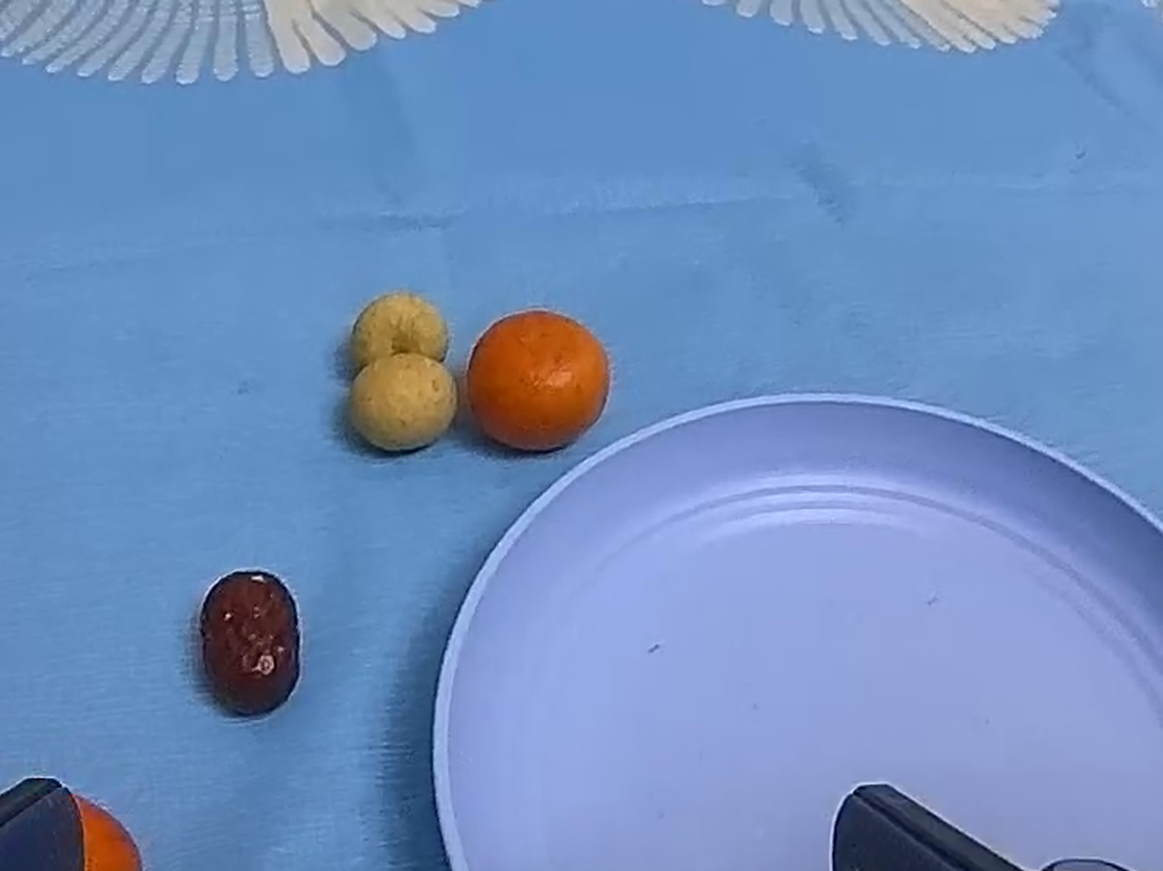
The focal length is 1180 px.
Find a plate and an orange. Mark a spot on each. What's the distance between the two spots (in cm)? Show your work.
Plate: pixel (767, 606), depth ≈ 27.6 cm
Orange: pixel (540, 379), depth ≈ 30.5 cm
Offset across the image ≈ 7.8 cm
Depth offset = 30.5 - 27.6 = 2.9 cm
Straight-line distance = √(offset across the image² + depth offset²) = √(7.8² + 2.9²) = 8.3 cm
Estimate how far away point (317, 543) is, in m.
0.295
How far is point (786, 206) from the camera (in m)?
0.393
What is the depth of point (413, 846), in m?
0.237
